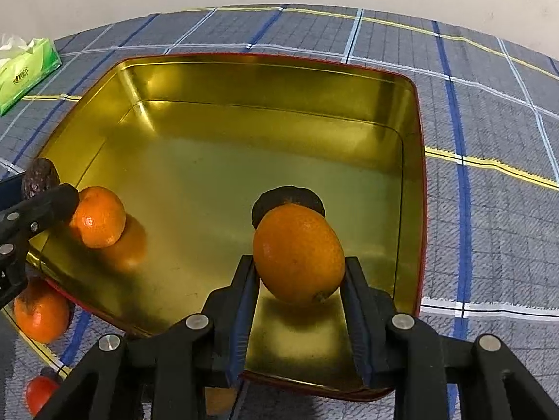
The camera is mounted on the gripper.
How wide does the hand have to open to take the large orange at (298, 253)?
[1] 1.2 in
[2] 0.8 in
1
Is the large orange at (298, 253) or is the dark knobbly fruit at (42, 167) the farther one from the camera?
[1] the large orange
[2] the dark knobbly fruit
2
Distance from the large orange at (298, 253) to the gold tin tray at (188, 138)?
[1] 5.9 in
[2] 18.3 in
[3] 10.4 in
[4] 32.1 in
1
